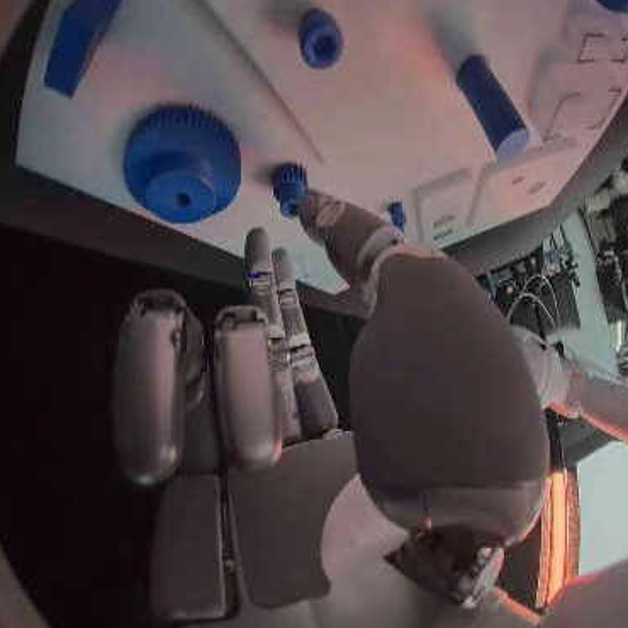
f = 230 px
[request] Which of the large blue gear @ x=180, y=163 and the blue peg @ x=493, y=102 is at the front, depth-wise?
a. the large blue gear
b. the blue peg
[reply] b. the blue peg
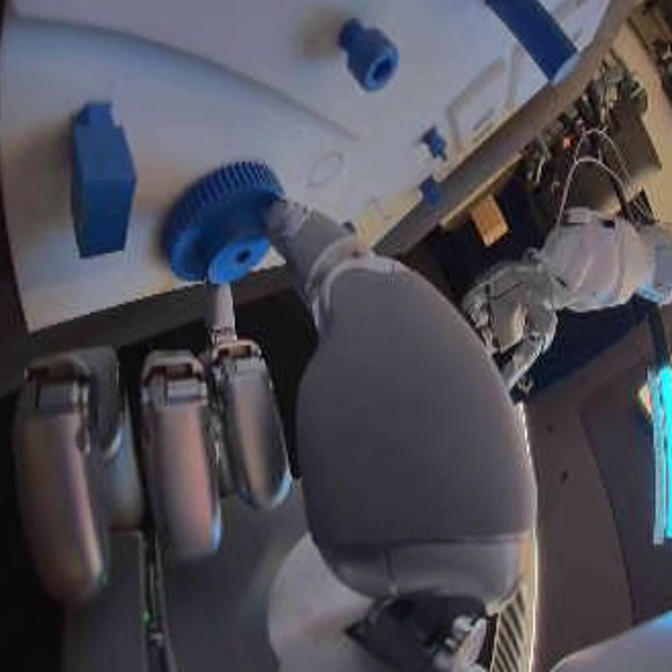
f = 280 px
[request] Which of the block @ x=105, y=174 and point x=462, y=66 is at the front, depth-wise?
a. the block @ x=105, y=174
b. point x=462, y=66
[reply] a. the block @ x=105, y=174
